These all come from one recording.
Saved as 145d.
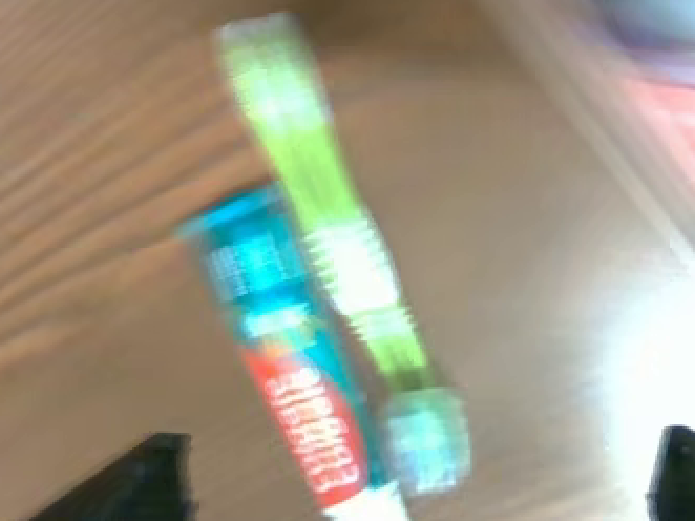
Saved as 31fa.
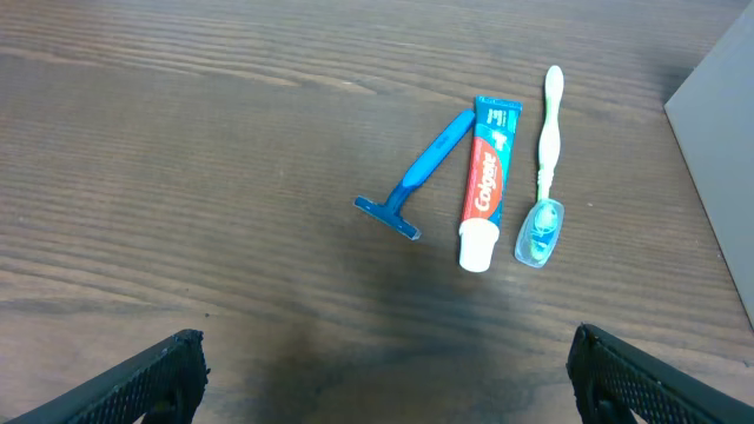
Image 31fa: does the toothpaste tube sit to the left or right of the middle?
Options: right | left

right

